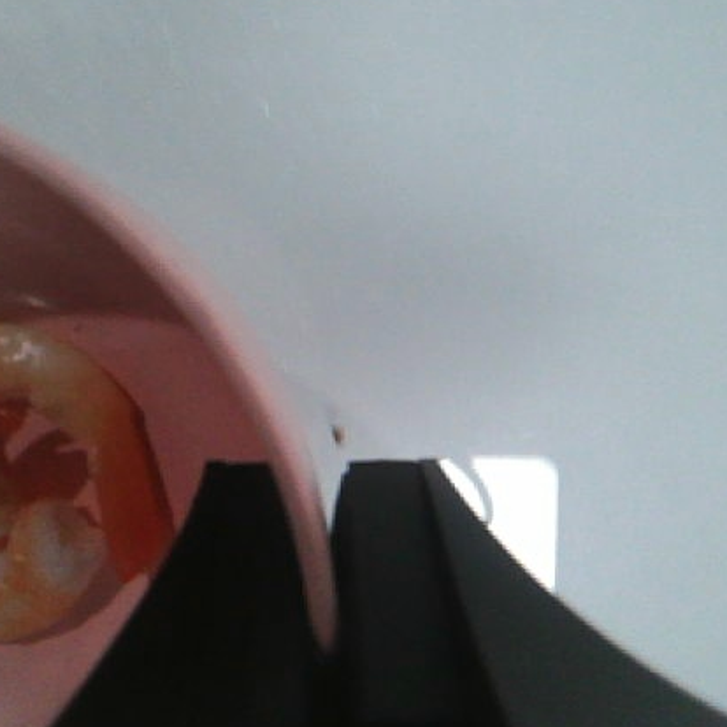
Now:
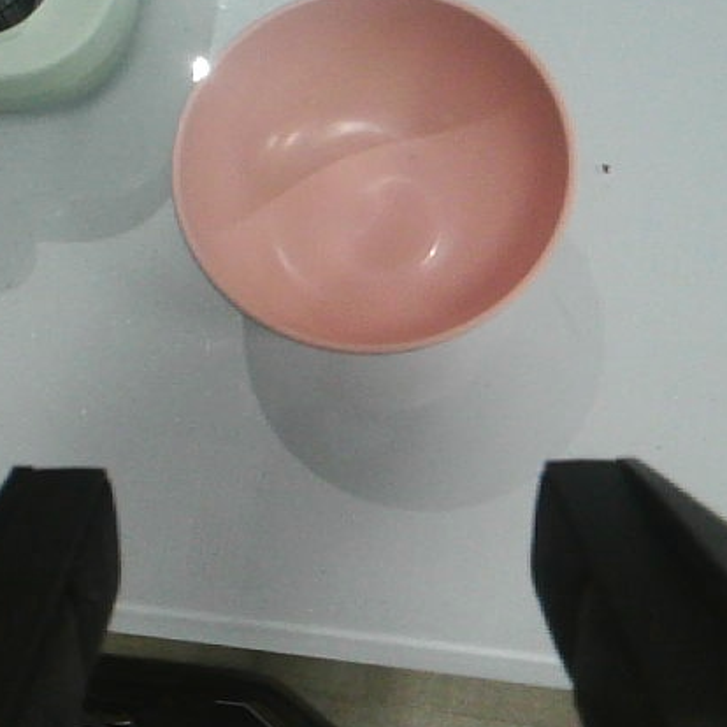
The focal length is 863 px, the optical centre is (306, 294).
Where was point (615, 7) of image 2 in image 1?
[347, 103]
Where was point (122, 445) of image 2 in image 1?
out of view
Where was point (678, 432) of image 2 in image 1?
out of view
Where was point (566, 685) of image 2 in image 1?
out of view
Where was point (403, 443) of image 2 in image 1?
out of view
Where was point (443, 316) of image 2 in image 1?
out of view
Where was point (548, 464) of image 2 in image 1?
on the gripper
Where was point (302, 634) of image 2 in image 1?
out of view
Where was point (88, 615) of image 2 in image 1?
on the gripper
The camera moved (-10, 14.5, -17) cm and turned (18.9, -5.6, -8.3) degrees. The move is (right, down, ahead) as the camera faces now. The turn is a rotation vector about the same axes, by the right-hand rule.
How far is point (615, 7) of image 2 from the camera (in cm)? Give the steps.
In image 1: (347, 103)
Lens distortion: small
Corrected for the turn = (347, 103) rotated by (-18.9, 5.6, 8.3) degrees = (438, 404)
Disparity in y = 404 - 7 = 397 px
Pixels from centre = 404 - 294 = 110 px
Depth = (focal length * move down - pixels from centre * move ahead) / disparity = (863 * 14.5 - 110 * (-17)) / 397 = (12513.5 - (-1870)) / 397 = 14383.5 / 397 = 36.2 cm
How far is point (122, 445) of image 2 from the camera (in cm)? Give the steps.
In image 1: out of view, so can't triangulate
Depth by eye ≈ 32.9 cm
